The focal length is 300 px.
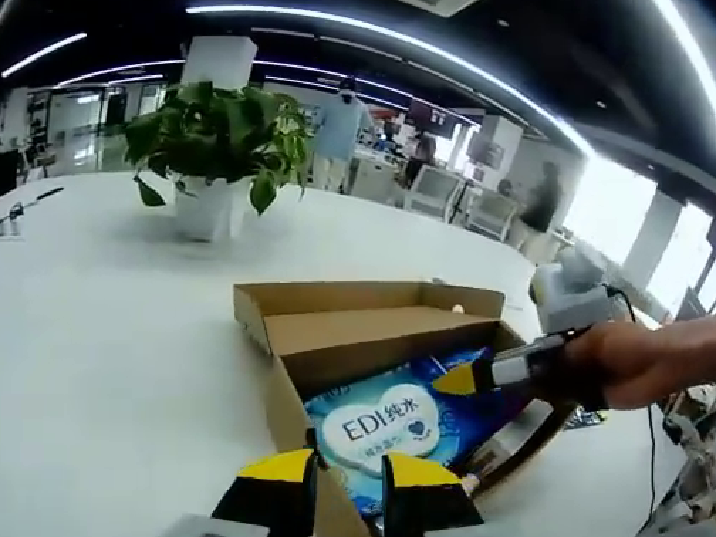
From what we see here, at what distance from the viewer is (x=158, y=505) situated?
13.2 cm

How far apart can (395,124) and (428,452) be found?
650.2 cm

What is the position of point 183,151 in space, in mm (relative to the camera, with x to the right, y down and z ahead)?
(-249, -182, 362)

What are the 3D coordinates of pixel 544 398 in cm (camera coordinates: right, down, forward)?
(17.1, 11.0, 21.4)

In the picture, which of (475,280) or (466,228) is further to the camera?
(466,228)

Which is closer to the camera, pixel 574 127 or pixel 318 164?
pixel 318 164

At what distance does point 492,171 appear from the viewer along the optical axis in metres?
3.500

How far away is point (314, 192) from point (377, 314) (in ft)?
2.423

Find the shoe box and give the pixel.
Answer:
(308,328)

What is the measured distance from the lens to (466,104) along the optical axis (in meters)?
5.364

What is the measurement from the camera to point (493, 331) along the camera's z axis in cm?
35.0

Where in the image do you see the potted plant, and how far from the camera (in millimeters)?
(216, 144), 379 millimeters

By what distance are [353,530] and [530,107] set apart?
538.9 centimetres

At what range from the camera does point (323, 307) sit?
384 mm

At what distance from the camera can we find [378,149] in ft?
17.099

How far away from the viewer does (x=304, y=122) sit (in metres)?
0.537

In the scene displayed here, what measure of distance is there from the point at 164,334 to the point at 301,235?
0.396 metres

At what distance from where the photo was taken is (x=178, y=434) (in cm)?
19.5
